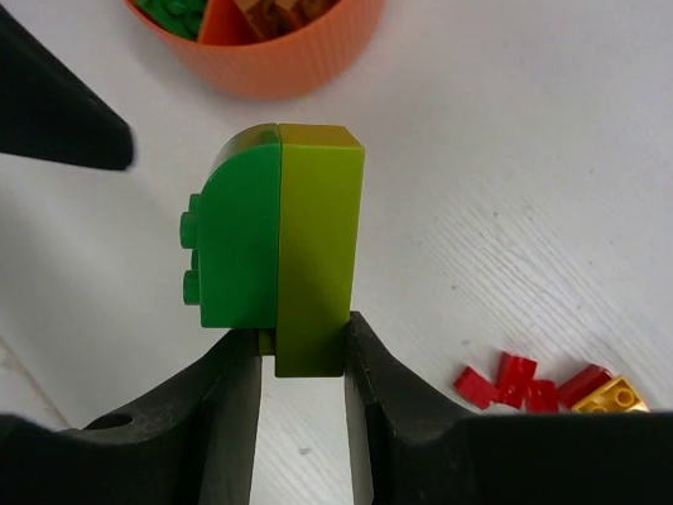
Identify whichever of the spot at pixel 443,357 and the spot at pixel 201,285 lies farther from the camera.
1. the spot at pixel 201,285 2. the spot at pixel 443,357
2
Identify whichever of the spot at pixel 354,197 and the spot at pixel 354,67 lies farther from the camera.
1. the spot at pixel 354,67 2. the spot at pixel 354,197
1
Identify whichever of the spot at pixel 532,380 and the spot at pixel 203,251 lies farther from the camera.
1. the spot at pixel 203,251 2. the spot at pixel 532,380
2
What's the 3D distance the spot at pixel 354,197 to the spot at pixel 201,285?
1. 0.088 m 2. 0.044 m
2
